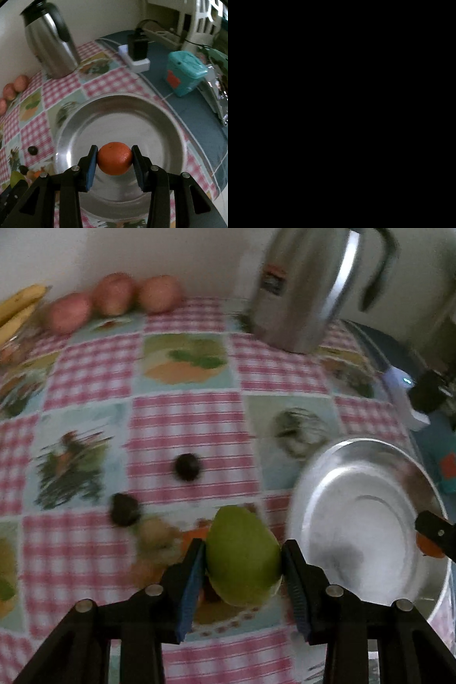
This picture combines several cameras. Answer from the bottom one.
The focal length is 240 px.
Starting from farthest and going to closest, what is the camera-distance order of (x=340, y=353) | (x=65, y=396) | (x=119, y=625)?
(x=340, y=353)
(x=65, y=396)
(x=119, y=625)

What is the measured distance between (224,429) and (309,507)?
0.373 ft

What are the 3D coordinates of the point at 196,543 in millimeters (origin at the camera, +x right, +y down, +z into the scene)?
(-16, 43, 112)

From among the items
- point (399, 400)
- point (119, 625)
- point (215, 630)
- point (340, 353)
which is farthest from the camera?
point (340, 353)

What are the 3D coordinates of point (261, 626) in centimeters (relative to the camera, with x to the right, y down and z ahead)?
(2.6, 14.2, 16.3)

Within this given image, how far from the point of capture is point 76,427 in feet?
0.73

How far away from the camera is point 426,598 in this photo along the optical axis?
0.17 metres

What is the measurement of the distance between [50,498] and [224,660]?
0.22m

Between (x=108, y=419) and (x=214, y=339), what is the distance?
0.18 meters

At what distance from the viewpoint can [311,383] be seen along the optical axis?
0.30 m

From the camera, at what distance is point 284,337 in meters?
0.31

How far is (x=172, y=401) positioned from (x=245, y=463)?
4.05 inches

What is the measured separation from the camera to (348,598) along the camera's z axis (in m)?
0.07

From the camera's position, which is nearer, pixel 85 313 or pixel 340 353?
pixel 85 313

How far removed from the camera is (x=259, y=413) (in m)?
0.26

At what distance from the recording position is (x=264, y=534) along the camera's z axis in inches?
4.39

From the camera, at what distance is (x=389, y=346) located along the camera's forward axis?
0.42 meters

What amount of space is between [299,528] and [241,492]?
61mm

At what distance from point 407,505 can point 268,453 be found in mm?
193

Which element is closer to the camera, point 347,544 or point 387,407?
point 347,544

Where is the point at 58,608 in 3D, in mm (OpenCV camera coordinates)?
(-154, 128, 141)

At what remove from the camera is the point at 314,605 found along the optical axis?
0.07 metres

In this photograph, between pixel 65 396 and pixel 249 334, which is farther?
pixel 249 334
